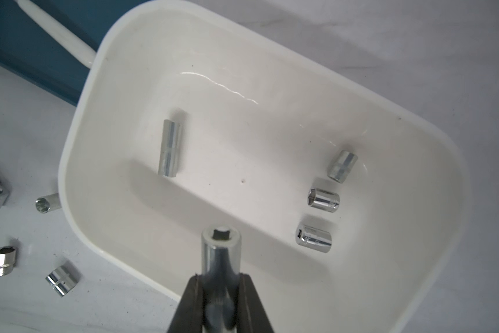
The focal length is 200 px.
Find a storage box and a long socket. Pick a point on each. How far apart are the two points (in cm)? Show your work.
Storage box: pixel (235, 145), depth ≈ 18.3 cm
Long socket: pixel (170, 148), depth ≈ 17.9 cm
Gap across the image ≈ 5.9 cm
Depth gap = 18.3 - 17.9 = 0.4 cm
Total distance = sqrt(gap across the image^2 + depth gap^2) = sqrt(5.9^2 + 0.4^2) = 5.9 cm
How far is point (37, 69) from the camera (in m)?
0.195
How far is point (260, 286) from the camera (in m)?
0.195
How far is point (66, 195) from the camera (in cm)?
13.8
